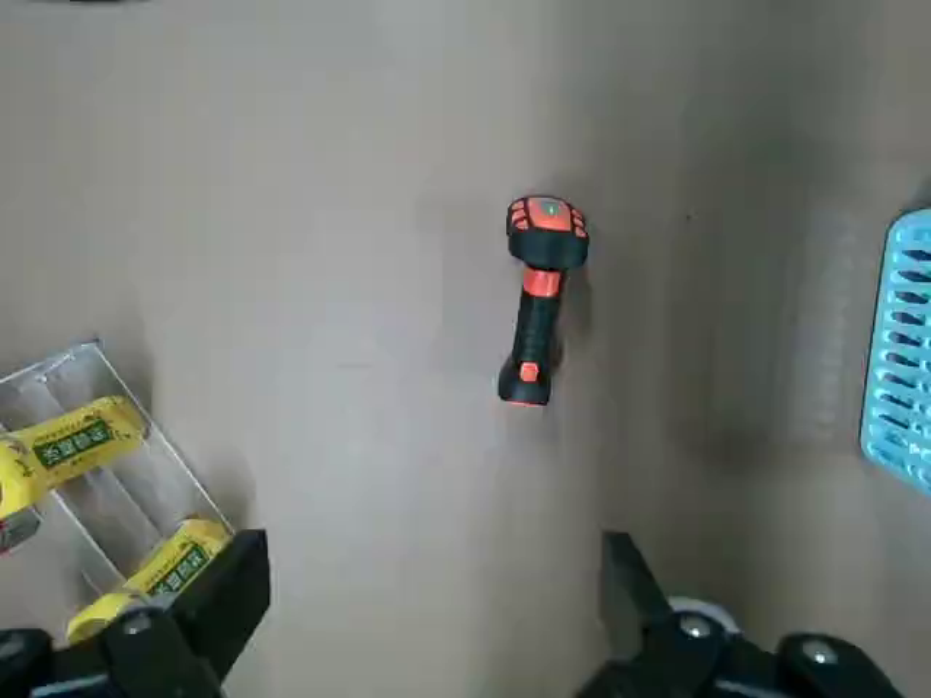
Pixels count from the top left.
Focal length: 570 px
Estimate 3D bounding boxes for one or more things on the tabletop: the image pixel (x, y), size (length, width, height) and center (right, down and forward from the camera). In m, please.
- red black barcode scanner: [550, 236], [0.187, 0.068, 0.089], [0.069, -0.045, 0.528] m

